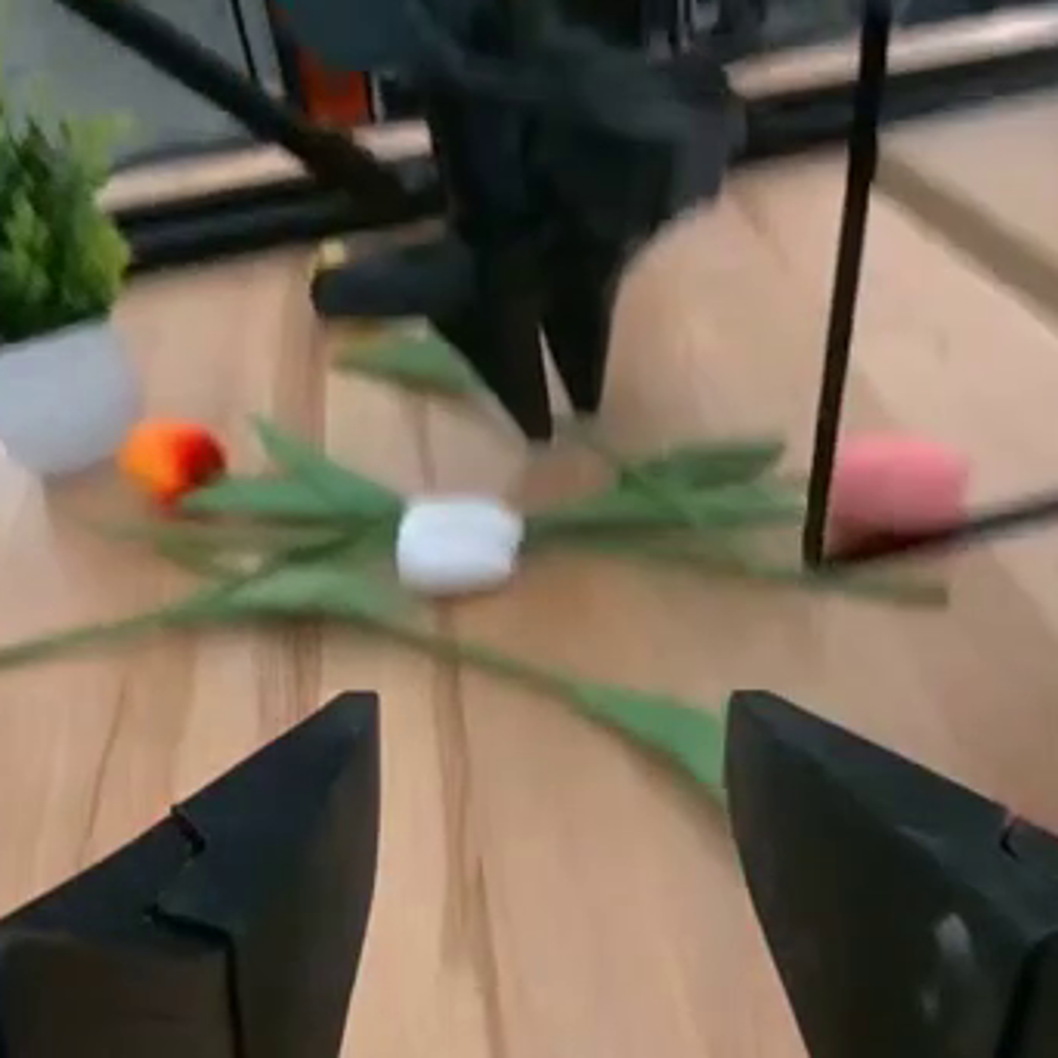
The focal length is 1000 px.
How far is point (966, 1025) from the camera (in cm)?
6.4
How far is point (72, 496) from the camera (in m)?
0.445
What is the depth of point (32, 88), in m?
0.397
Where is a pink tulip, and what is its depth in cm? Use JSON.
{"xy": [889, 487], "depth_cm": 33.9}
